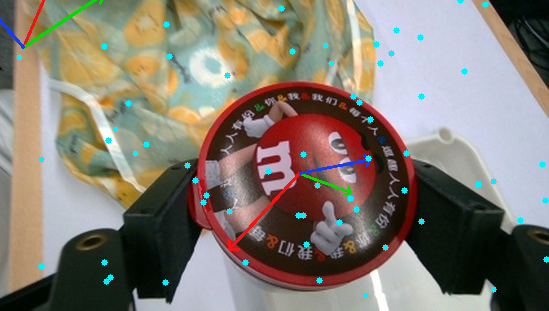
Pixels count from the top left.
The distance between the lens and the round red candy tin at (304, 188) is 8.1 centimeters.
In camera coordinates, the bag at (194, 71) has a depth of 26.3 centimeters.
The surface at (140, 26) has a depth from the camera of 24.5 centimeters.
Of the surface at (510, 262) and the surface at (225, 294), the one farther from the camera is the surface at (225, 294).
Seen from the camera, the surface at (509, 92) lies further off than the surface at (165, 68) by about 7.5 centimeters.
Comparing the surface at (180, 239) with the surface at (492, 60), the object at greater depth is the surface at (492, 60).
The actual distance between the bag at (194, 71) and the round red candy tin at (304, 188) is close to 21.9 centimeters.
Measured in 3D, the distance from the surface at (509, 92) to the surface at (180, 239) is 40.1 centimeters.
